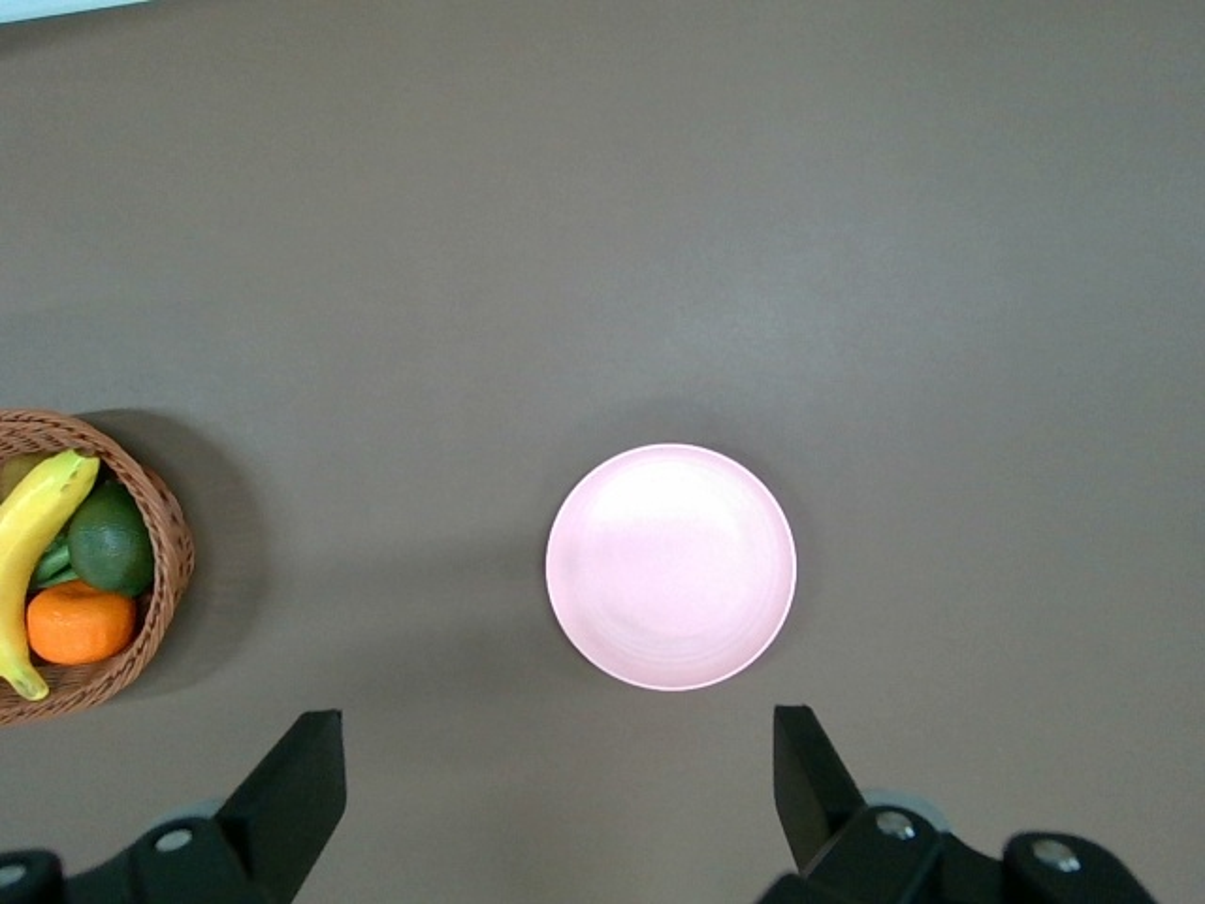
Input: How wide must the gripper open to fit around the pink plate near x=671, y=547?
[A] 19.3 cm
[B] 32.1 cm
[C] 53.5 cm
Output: A
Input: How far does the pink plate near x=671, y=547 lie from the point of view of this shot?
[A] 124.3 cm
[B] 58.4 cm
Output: B
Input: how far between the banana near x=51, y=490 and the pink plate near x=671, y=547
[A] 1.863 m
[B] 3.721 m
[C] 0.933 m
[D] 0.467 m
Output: D
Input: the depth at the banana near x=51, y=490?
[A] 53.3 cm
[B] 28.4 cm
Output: A
